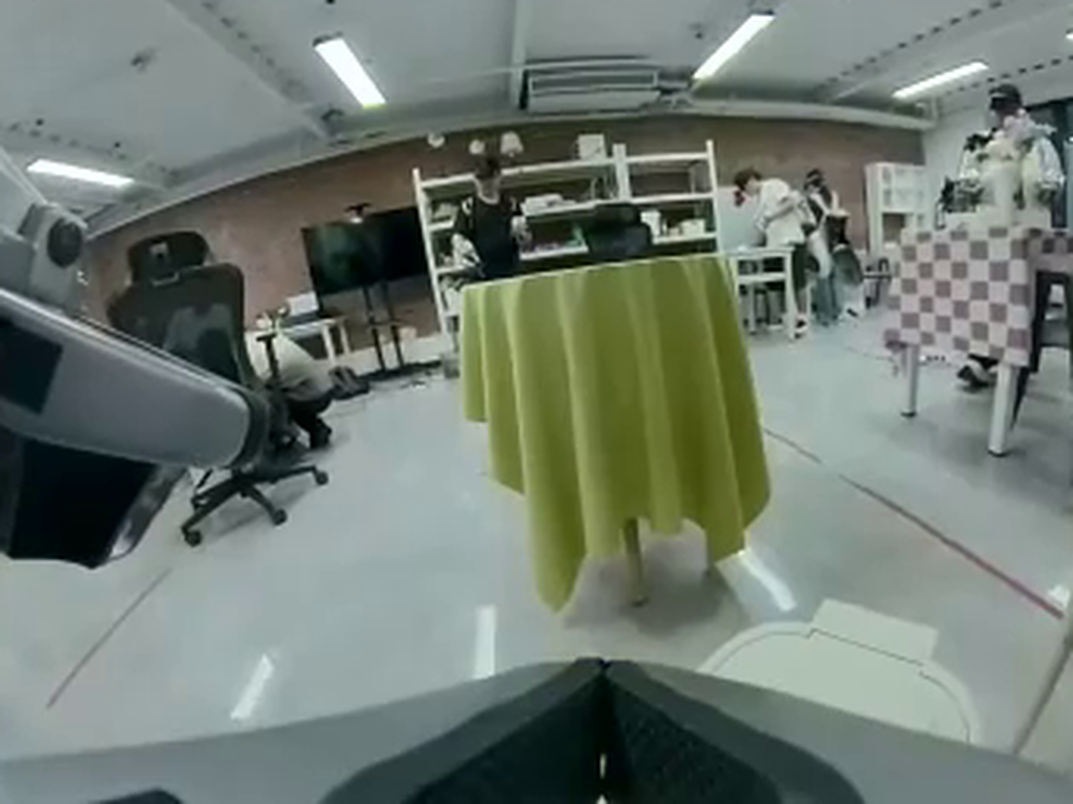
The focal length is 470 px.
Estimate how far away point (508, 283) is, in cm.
84.0
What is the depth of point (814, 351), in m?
3.259
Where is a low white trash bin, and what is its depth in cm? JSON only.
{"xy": [849, 671], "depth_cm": 32.8}
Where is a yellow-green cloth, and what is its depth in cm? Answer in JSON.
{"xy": [617, 405], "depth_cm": 85.5}
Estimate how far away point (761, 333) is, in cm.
429.7
